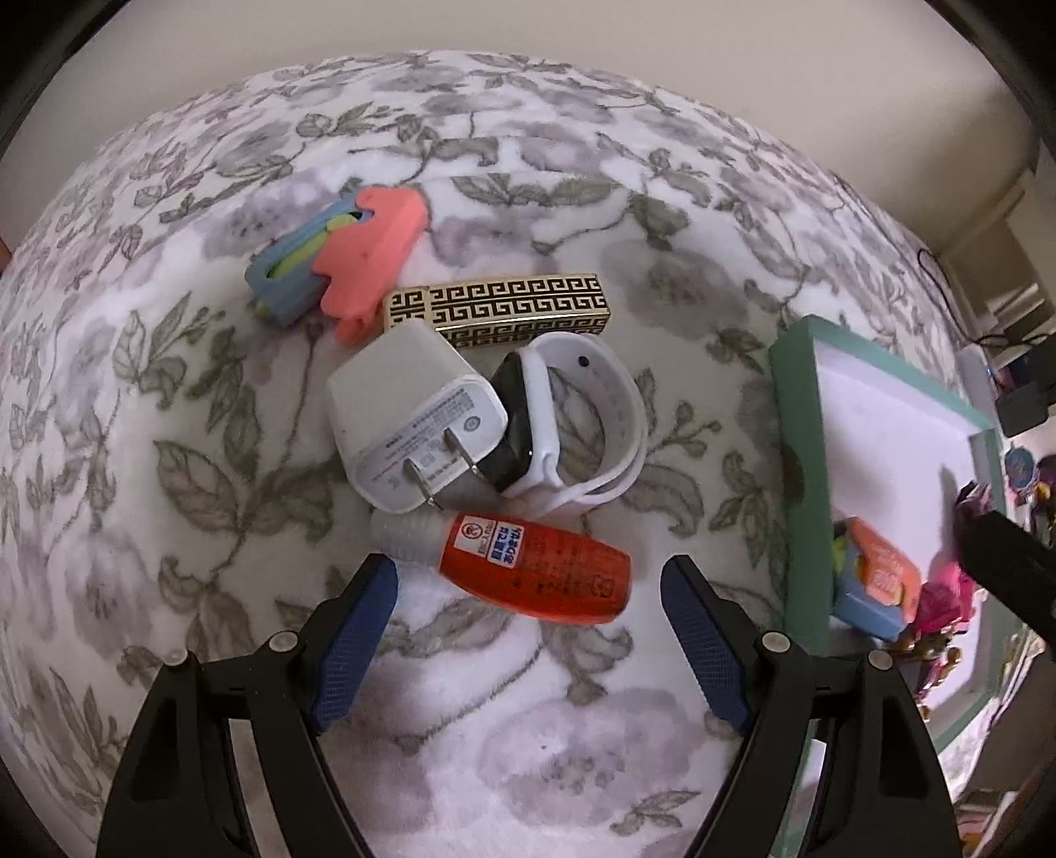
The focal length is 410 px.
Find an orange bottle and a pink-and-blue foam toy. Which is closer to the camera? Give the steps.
Orange bottle: at (547, 574), depth: about 10.4 cm
Pink-and-blue foam toy: at (344, 258), depth: about 12.5 cm
Depths: 10.4 < 12.5
Closer to the camera: orange bottle
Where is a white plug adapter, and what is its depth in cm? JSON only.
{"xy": [410, 422], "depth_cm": 9.0}
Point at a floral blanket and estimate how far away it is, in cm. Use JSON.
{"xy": [197, 462], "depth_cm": 11.5}
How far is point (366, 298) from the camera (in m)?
0.12
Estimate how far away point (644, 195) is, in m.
0.18
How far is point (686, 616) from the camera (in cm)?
9.5
